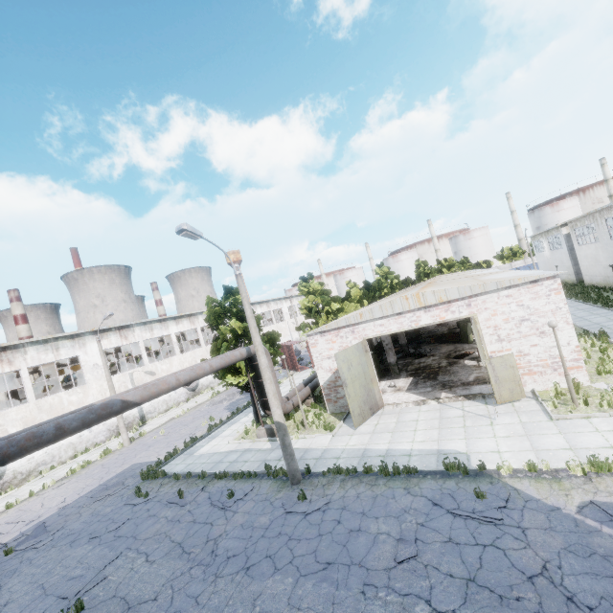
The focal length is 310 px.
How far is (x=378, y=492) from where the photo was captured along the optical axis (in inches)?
399

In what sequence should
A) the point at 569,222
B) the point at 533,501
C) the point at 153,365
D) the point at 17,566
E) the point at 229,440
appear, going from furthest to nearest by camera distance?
the point at 569,222 → the point at 153,365 → the point at 229,440 → the point at 17,566 → the point at 533,501

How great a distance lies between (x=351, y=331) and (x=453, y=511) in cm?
1006

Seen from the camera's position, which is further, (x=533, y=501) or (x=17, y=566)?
(x=17, y=566)

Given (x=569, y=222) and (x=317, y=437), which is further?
(x=569, y=222)

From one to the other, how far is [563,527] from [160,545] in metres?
12.0

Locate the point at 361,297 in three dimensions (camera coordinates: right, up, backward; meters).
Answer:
(6.96, 1.15, -38.72)

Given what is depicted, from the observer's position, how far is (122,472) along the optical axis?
60.9ft

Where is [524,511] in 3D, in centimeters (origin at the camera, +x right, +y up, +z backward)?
(556, -524, -782)

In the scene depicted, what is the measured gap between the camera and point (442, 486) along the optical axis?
9.59 metres

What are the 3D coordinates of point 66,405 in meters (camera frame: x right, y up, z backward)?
(-19.57, -8.09, -25.00)

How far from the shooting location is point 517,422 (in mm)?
11906

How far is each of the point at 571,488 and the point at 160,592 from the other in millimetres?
11553

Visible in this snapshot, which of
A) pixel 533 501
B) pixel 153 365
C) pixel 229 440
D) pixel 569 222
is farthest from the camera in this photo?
pixel 569 222

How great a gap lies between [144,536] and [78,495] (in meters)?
8.82

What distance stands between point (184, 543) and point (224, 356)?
7147mm

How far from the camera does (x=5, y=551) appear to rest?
12711 millimetres

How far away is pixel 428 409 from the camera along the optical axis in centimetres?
1532

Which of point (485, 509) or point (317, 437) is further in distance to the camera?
point (317, 437)

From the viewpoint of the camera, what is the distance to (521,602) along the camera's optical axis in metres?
5.80

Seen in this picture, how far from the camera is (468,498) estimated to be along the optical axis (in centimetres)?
873

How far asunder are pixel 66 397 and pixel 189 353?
1323cm

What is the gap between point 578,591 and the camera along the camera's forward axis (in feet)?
18.9
